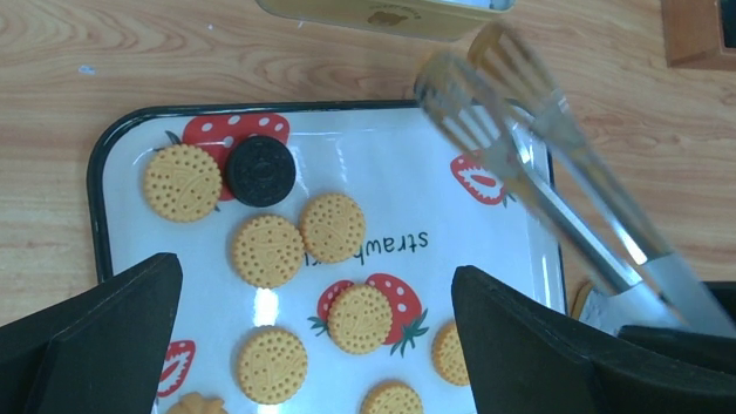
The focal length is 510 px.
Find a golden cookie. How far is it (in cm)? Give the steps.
Pixel: (274, 354)
Edges: (271, 328), (271, 404)
Size in pixels = 404 - 328 = 76 px
Actual size: about 4.8 cm
Distance from the camera = focal length * actual size / size in pixels = 510 * 4.8 / 76 = 32.2 cm
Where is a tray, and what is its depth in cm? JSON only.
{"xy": [447, 222], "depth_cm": 39.4}
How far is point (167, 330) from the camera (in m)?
0.140
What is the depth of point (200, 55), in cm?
32.9
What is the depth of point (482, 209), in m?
0.408
